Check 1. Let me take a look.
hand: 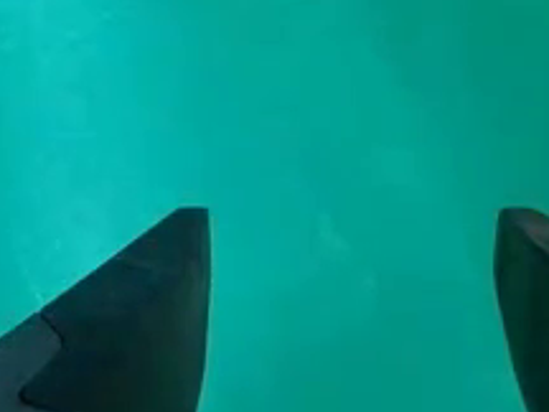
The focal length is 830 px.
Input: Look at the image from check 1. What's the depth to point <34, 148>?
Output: 31.5 cm
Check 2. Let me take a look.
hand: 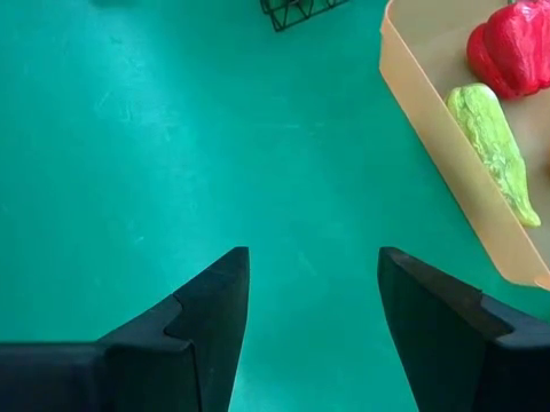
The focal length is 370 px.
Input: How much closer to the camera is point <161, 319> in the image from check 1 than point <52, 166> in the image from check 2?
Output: 26.1 cm
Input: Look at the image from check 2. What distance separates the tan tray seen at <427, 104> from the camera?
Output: 28.4 cm
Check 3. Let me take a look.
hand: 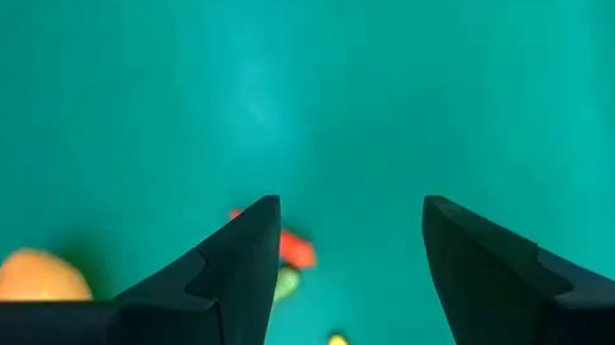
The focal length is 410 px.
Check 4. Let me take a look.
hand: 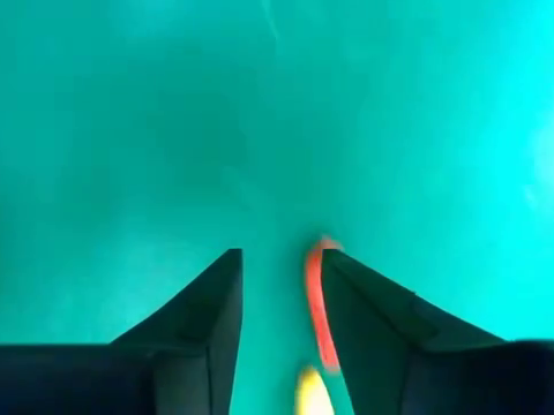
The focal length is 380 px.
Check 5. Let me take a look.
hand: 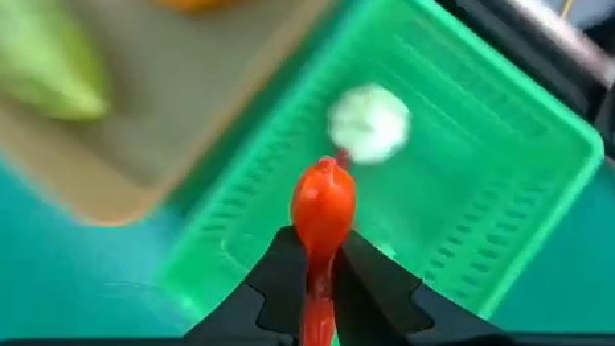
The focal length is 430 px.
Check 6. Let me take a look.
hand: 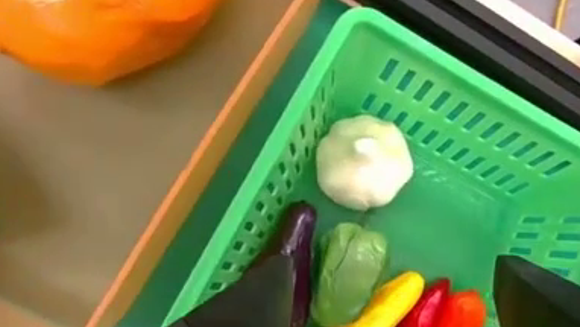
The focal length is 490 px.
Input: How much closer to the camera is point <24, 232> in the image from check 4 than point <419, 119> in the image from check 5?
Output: 10.0 cm
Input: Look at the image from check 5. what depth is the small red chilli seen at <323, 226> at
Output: 9.4 cm
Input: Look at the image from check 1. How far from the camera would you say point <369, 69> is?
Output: 31.6 cm
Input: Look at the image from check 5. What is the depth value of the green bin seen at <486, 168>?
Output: 22.4 cm
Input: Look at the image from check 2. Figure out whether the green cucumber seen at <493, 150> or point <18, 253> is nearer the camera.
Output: the green cucumber seen at <493, 150>
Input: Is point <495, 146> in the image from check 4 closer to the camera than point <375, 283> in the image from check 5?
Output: no
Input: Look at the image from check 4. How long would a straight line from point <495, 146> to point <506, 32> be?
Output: 4.2 cm
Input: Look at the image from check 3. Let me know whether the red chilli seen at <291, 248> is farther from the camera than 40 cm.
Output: no
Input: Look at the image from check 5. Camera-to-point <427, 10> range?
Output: 17.1 cm
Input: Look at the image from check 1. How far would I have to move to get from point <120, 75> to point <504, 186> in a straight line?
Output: 15.2 cm
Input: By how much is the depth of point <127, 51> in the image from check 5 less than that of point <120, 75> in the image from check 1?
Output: 10.7 cm
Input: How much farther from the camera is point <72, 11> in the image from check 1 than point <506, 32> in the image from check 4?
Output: 18.3 cm
